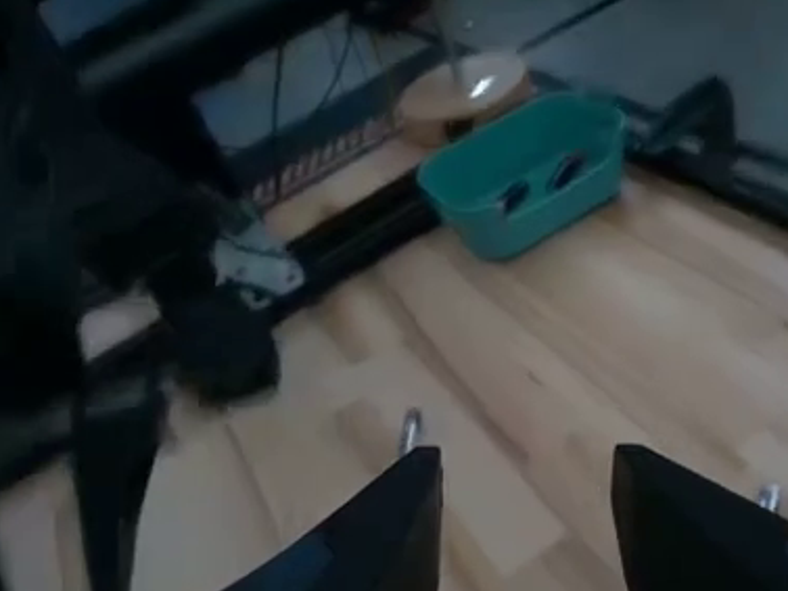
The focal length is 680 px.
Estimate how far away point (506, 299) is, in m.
0.498
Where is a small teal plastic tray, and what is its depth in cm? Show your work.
Position in the image: (567, 126)
Edges: (446, 221), (623, 119)
Span in the image = √((623 - 446)² + (221 - 119)²) = 204 px
Real span ≈ 16.2 cm
Distance from the camera = focal length × real span / span in the image = 680 × 16.2 / 204 = 54.0 cm
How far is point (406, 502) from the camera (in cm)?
8.3
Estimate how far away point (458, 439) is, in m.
0.422
